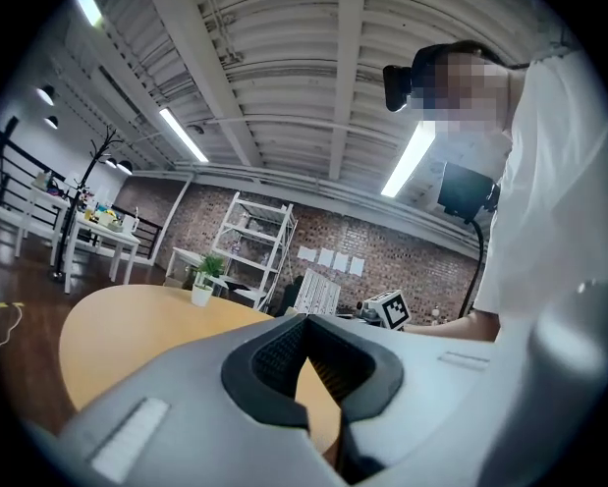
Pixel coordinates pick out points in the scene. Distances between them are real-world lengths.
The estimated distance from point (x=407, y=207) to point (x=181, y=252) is 4.0 meters.
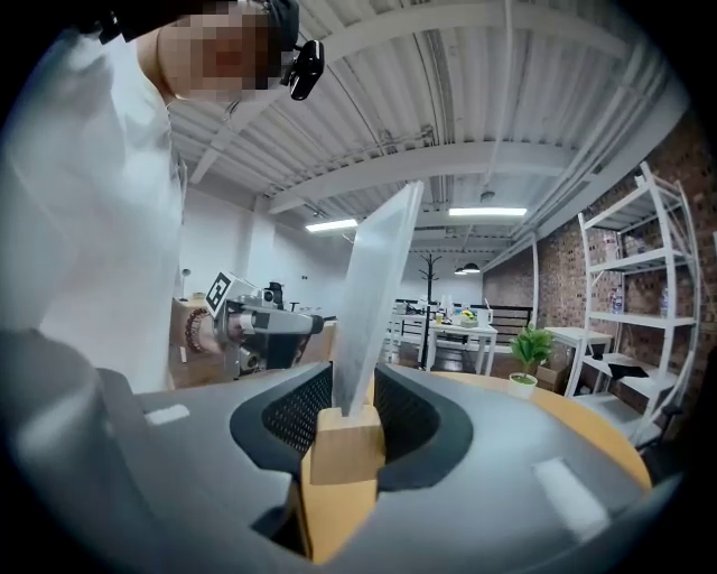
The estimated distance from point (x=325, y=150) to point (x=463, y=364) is 4.0 meters.
